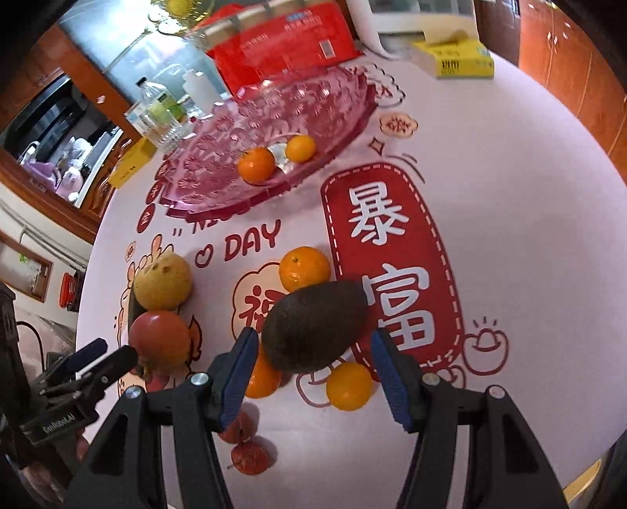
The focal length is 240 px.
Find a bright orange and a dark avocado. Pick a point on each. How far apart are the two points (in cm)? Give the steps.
Bright orange: at (303, 267), depth: about 17.8 cm
Dark avocado: at (314, 324), depth: about 14.3 cm
Offset in the image plane: about 3.6 cm
Depth offset = 17.8 - 14.3 = 3.5 cm
Distance = sqrt(offset in the image plane^2 + depth offset^2) = sqrt(3.6^2 + 3.5^2) = 5.0 cm
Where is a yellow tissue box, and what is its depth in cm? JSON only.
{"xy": [142, 150], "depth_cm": 44.4}
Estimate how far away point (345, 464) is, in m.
0.141
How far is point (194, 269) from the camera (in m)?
0.259
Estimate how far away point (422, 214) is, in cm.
19.7
